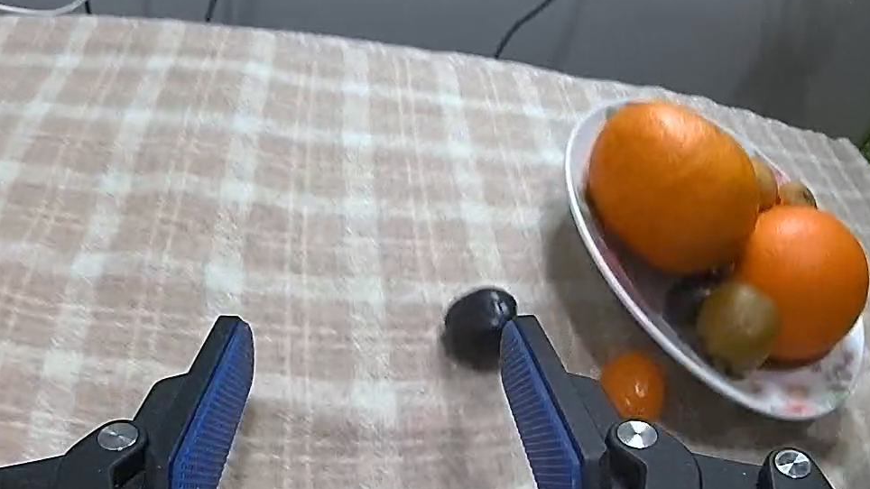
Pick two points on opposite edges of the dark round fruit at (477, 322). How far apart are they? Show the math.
Physical size ≈ 2.7 cm
Endpoints: (462, 363), (491, 286)
Apparent size = √((491 − 462)² + (363 − 286)²) = 82 px
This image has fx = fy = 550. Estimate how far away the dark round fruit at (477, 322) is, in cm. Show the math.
Distance from the camera = focal length × physical size / apparent size = 550 × 2.7 / 82 = 18.1 cm
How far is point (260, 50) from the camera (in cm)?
27.1
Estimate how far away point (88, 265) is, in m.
0.169
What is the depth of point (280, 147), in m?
0.228
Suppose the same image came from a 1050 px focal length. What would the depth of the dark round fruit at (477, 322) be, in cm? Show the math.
Distance from the camera = focal length × physical size / apparent size = 1050 × 2.7 / 82 = 34.6 cm
